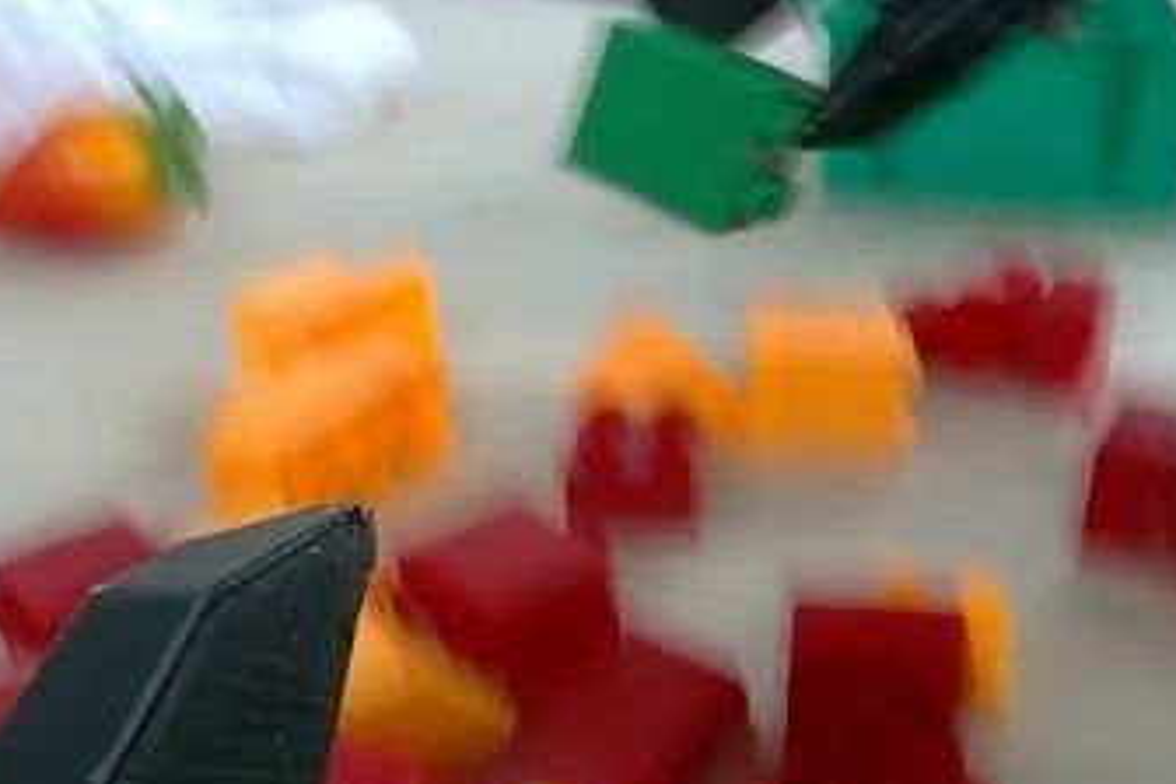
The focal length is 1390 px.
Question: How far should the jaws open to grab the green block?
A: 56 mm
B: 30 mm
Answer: A

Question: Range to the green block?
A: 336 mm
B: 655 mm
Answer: A

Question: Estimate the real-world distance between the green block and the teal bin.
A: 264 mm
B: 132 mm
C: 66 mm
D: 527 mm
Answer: A

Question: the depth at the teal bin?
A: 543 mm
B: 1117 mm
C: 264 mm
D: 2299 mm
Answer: A

